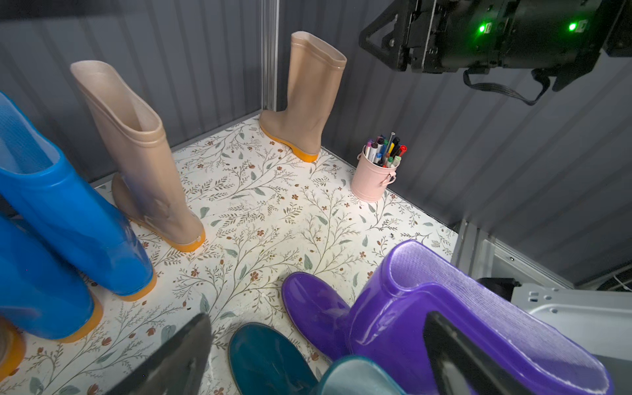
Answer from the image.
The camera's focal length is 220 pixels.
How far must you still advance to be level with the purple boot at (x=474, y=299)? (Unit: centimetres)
The purple boot at (x=474, y=299): 5.9 cm.

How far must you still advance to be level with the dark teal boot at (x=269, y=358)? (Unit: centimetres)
The dark teal boot at (x=269, y=358): 11.2 cm.

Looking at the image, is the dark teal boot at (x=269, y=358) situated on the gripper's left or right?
That's left.

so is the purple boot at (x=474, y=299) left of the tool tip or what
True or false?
false

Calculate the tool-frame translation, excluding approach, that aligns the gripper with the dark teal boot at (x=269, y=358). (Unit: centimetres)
The gripper should go 6.2 cm to the left and 22.9 cm down.

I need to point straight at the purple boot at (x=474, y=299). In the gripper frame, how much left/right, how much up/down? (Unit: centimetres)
In the gripper's frame, pointing the fingers straight at the purple boot at (x=474, y=299) calls for a shift of 12.5 cm to the right and 5.8 cm down.

